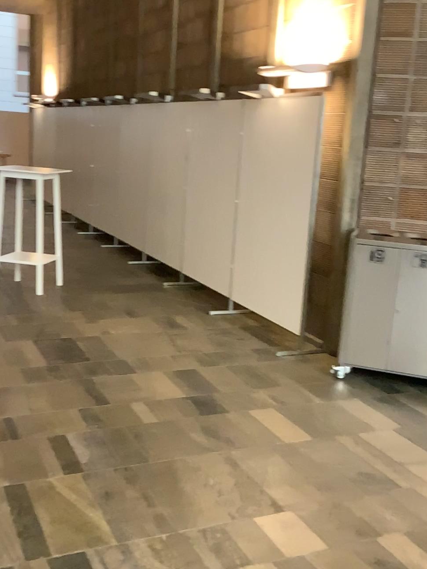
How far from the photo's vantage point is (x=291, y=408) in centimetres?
426

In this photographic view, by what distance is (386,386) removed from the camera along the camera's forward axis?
4.73 meters

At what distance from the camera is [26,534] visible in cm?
280

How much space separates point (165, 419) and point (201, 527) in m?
1.10

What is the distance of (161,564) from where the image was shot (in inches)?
105

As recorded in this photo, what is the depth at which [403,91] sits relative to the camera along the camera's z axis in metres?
4.92

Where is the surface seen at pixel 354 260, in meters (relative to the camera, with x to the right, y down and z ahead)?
(0.94, -0.16, 4.69)

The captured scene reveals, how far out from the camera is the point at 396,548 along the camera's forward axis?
2877 millimetres

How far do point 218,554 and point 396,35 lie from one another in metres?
3.75

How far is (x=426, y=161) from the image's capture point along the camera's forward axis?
4947 millimetres

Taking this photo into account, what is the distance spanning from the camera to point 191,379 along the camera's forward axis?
4614mm

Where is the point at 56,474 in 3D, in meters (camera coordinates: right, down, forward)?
(-0.72, 0.88, 3.26)

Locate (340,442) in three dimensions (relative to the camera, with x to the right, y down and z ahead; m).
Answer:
(0.69, 0.86, 3.85)

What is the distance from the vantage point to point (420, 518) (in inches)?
123
